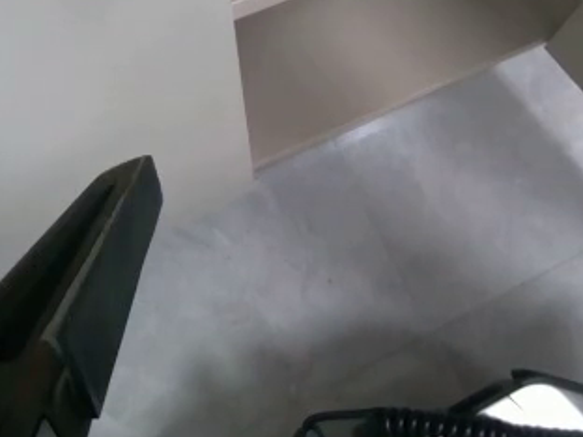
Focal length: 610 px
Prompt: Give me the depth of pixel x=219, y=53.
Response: About 33.6 cm

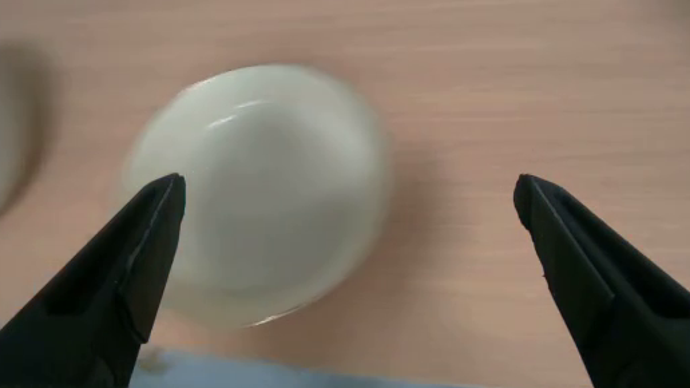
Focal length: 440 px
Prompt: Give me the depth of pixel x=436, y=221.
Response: About 21.1 cm

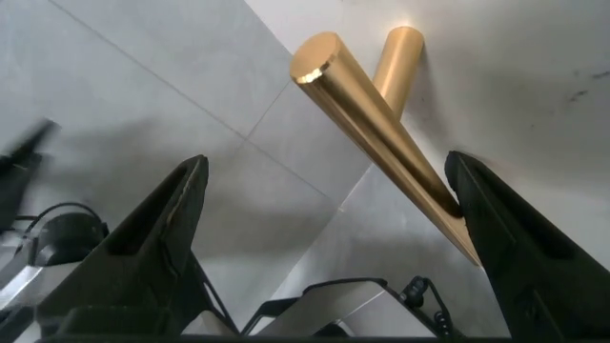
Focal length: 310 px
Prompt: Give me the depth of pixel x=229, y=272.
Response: About 84.9 cm

